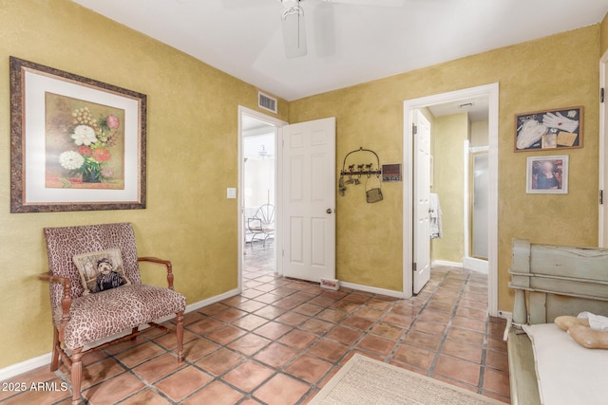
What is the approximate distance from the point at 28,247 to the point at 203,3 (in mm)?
2086

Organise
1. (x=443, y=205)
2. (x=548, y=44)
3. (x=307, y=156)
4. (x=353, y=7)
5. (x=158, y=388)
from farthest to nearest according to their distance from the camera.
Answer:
1. (x=443, y=205)
2. (x=307, y=156)
3. (x=548, y=44)
4. (x=353, y=7)
5. (x=158, y=388)

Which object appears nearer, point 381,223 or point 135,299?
point 135,299

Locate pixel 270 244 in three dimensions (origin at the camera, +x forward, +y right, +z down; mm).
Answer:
(7266, -855, 1059)

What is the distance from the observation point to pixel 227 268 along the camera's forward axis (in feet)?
10.8

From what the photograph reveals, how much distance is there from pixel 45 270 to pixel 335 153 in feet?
10.0

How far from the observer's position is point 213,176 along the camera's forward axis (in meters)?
3.13

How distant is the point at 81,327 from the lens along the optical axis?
1550mm

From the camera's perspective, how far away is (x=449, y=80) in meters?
2.99

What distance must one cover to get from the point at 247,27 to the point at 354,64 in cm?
122

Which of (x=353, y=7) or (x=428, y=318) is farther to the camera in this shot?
(x=428, y=318)

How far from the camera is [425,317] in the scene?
2762 mm

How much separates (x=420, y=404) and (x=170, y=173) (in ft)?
8.62

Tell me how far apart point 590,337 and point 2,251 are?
3.09 metres

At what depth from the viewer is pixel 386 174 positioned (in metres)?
3.38

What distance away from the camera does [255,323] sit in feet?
8.58

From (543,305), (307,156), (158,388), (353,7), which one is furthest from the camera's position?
(307,156)

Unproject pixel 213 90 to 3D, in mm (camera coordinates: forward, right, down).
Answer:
(3121, -988, -1220)

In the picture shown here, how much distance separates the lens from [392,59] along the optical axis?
116 inches

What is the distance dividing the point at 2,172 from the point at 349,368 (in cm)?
255

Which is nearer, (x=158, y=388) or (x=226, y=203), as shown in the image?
(x=158, y=388)

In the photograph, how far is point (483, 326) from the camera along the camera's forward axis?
2555 millimetres

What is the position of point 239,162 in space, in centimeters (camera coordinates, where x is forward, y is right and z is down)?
(347, -78, -48)
